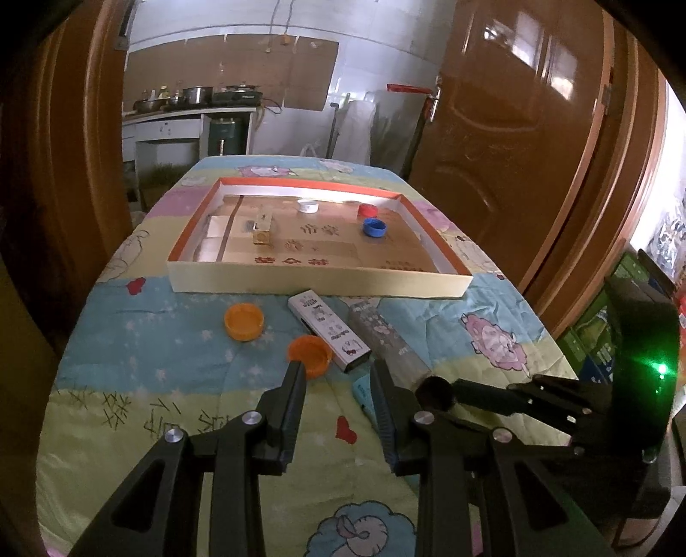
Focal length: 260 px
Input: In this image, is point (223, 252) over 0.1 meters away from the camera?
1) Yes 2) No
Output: 1) Yes
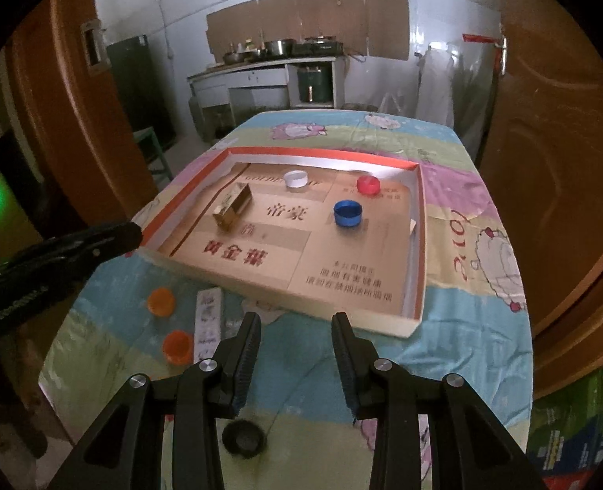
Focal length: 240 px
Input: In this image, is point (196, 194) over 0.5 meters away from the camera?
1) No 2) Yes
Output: 1) No
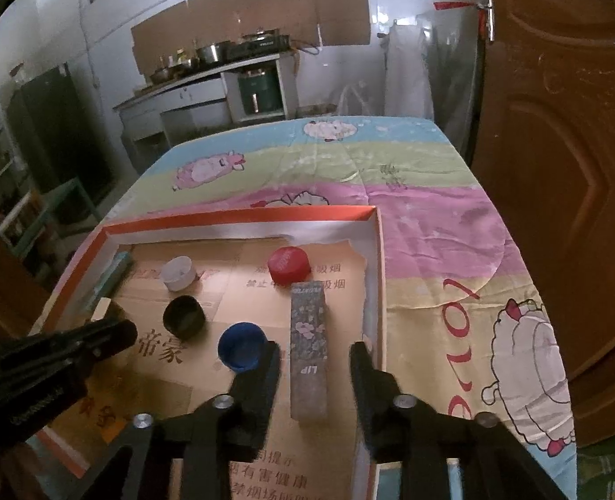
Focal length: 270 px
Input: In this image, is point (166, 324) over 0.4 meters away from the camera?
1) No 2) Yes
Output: 1) No
